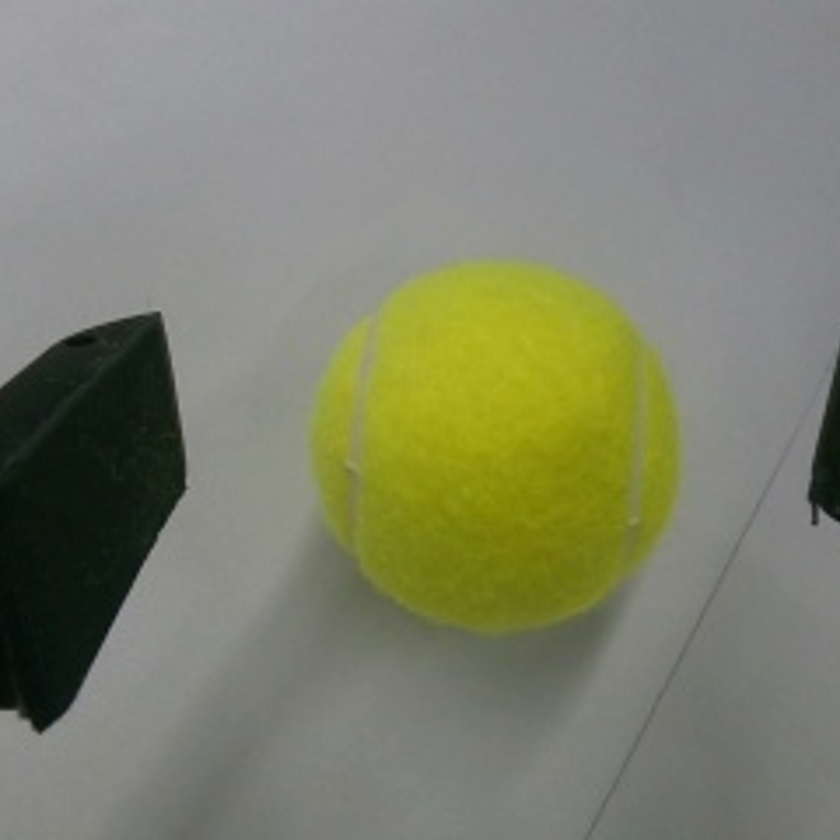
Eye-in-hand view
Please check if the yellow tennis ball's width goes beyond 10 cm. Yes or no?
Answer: No.
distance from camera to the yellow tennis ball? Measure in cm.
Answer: 10.9 cm.
